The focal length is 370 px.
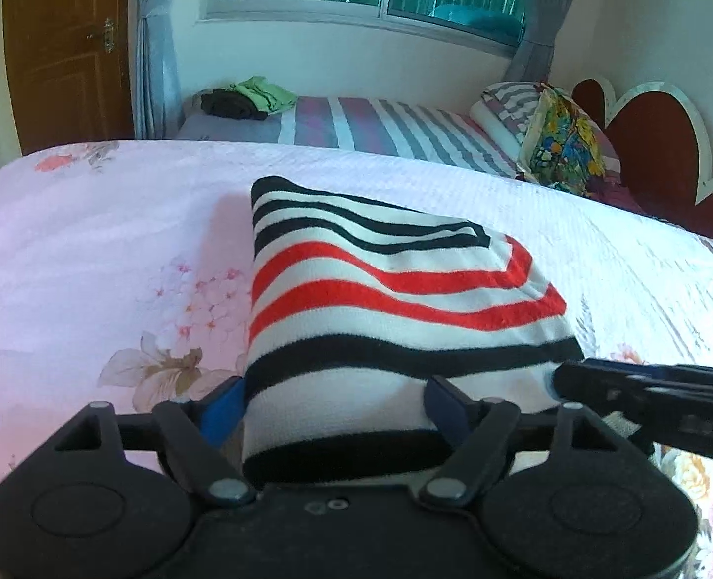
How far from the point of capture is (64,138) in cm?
137.8

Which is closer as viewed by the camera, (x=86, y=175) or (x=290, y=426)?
(x=290, y=426)

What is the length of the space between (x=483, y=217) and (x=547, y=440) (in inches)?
13.36

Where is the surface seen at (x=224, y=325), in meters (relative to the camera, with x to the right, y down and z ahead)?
(-0.081, 0.022, 0.218)

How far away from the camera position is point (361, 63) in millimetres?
1474

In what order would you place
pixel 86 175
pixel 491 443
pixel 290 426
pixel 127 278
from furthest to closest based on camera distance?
pixel 86 175 > pixel 127 278 > pixel 290 426 > pixel 491 443

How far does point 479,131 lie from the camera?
1.50 metres

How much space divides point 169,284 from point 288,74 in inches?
61.72

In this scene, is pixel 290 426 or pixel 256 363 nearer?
pixel 290 426

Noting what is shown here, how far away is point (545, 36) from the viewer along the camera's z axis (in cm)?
135.2

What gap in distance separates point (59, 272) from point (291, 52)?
5.172 feet

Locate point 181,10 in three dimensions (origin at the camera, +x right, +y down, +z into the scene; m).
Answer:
(-0.754, -1.248, 1.140)

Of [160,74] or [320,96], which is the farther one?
[320,96]

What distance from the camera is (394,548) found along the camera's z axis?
0.150 feet

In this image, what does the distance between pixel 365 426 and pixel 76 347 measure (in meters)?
0.19

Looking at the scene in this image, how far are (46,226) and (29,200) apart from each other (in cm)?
8.1

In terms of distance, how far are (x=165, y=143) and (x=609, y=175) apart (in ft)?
4.93

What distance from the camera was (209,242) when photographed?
11.03 inches

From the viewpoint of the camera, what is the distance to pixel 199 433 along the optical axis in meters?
0.08

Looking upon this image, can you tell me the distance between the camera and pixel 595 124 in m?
1.19

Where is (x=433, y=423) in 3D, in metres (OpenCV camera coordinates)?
(0.027, 0.047, 0.122)

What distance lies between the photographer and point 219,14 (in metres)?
1.23

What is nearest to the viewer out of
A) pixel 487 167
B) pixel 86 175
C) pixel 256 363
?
pixel 256 363
